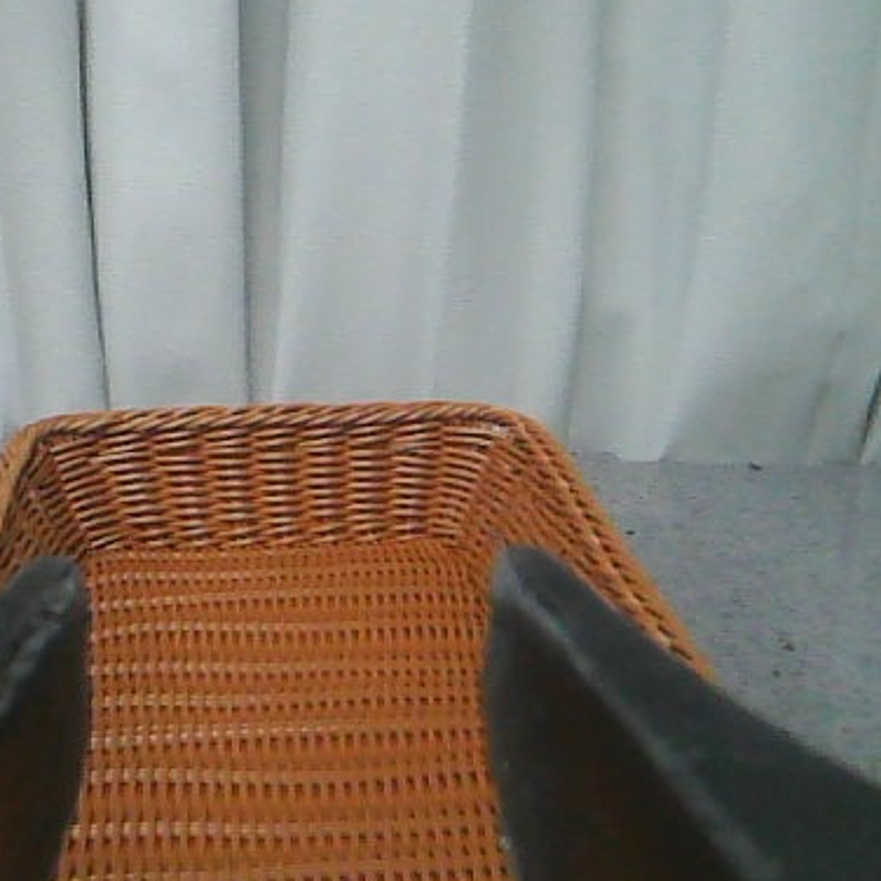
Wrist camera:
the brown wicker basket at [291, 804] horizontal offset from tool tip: 0.5 cm right
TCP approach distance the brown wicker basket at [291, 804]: 19.9 cm
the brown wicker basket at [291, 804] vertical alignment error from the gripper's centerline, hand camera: 19.1 cm down
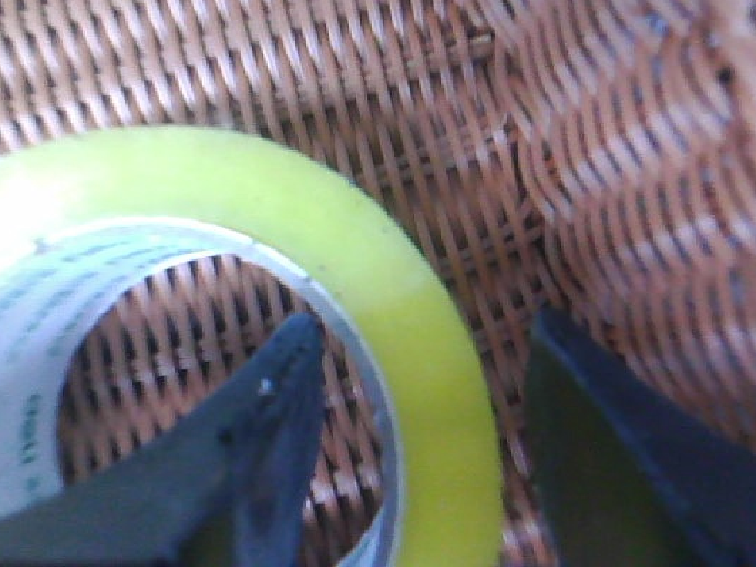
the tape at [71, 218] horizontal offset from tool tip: 5.3 cm left
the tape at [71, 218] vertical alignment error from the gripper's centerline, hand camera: 3.0 cm up
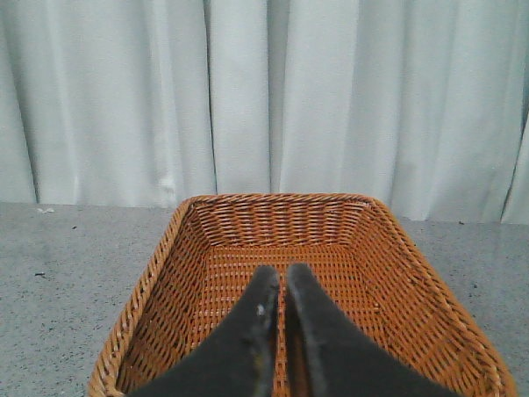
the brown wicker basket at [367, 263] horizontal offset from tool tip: 9.6 cm right
